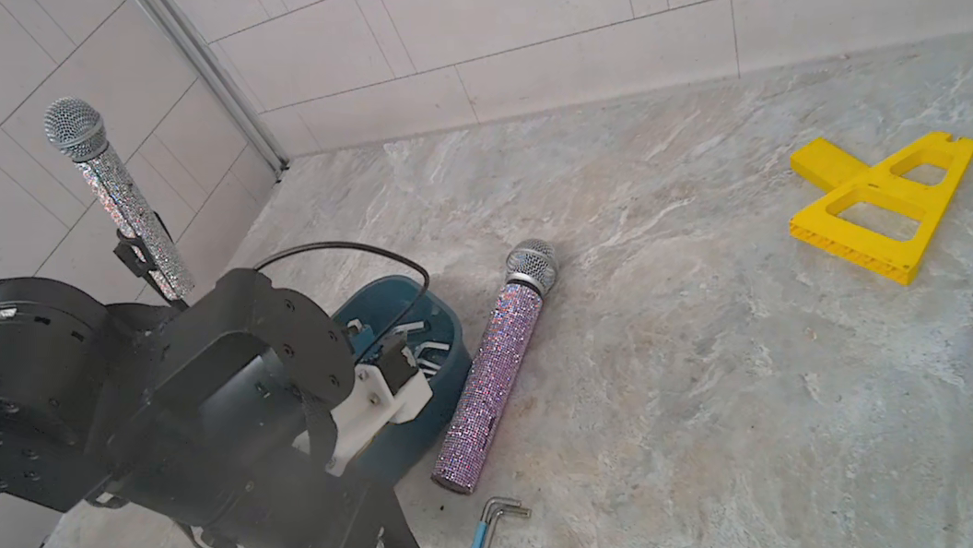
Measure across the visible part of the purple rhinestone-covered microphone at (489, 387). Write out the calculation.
Real size: about 23.4 cm
Edge pixels: (454, 491), (540, 241)
Size in the image = sqrt((540 - 454)^2 + (491 - 241)^2) = 264 px
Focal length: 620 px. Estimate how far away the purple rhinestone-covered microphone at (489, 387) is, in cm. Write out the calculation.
Depth = focal length * real size / size in the image = 620 * 23.4 / 264 = 55.0 cm
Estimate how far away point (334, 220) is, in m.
0.864
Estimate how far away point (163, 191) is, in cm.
93.8
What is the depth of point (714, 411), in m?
0.457
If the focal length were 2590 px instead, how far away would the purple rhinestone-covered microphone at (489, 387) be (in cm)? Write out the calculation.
Depth = focal length * real size / size in the image = 2590 * 23.4 / 264 = 229.6 cm
